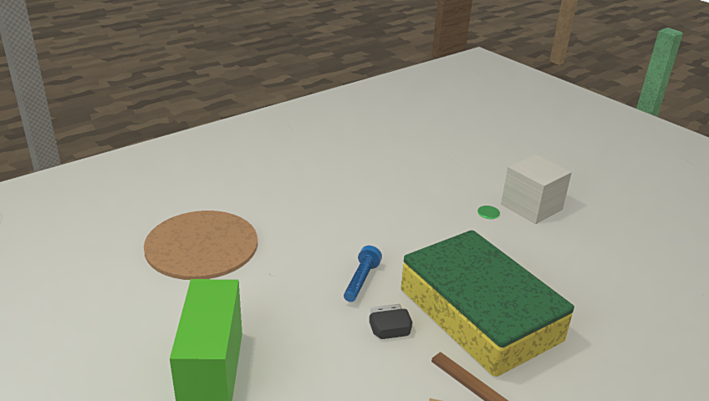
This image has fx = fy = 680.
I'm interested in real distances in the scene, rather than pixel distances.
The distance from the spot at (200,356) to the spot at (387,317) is 14.9 cm.
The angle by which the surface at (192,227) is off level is 0 degrees.
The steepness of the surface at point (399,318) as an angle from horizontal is 2 degrees.
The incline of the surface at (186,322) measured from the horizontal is 0 degrees.
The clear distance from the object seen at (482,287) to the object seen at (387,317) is 1.5 cm.
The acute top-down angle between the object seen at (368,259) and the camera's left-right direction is 72 degrees.
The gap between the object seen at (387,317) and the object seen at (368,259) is 1.5 cm.
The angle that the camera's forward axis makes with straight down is 57 degrees.
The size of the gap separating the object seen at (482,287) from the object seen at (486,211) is 7.3 cm.
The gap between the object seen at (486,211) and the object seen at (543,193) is 1.1 cm.
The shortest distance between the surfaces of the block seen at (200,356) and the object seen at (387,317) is 9.3 cm.
